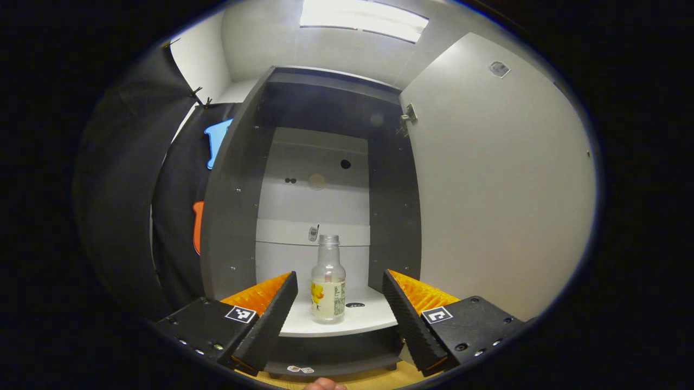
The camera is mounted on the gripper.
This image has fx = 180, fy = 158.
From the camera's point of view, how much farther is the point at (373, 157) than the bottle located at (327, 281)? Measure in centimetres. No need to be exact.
29

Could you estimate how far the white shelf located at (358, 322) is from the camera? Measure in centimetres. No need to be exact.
23

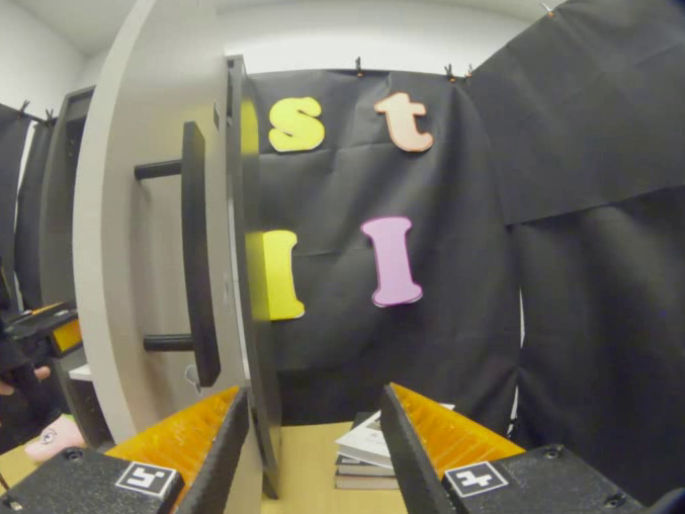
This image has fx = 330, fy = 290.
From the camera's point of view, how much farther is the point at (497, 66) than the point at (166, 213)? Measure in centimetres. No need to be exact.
63

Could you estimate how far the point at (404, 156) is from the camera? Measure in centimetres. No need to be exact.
98

